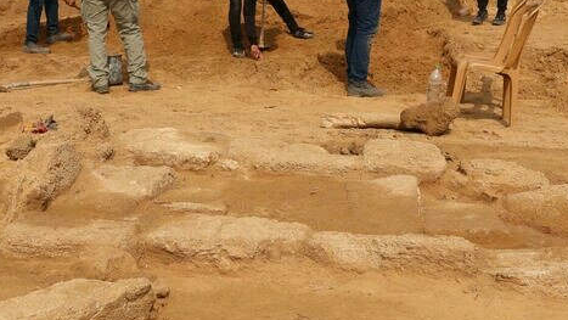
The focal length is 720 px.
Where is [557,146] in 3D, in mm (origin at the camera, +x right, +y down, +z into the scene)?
(1951, -91, 5310)

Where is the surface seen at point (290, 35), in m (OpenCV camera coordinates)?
(0.06, -1.43, 8.41)

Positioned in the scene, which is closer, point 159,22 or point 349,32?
point 349,32

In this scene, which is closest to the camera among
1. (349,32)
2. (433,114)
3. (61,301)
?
(61,301)

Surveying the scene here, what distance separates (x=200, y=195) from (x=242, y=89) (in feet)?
11.0

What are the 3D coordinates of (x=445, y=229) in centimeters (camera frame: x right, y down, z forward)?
(78, 34, 354)

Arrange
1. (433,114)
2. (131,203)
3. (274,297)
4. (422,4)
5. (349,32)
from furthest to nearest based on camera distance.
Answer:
(422,4) → (349,32) → (433,114) → (131,203) → (274,297)

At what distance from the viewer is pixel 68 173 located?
389 centimetres

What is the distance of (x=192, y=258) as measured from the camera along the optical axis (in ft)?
10.7

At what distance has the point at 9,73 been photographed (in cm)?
769

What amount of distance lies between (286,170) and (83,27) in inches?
241

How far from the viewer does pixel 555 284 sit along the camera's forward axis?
3.08m

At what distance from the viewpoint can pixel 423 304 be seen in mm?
2974

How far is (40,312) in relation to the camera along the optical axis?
2.43 metres

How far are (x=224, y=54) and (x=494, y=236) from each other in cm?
514

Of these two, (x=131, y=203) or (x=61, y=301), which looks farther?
(x=131, y=203)

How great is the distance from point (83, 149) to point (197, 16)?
192 inches

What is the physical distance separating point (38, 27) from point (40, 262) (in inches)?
231

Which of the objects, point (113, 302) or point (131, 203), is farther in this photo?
point (131, 203)

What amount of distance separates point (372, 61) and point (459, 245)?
181 inches

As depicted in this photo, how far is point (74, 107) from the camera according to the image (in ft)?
19.7

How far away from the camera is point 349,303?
2965 mm

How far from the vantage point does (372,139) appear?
4837 mm
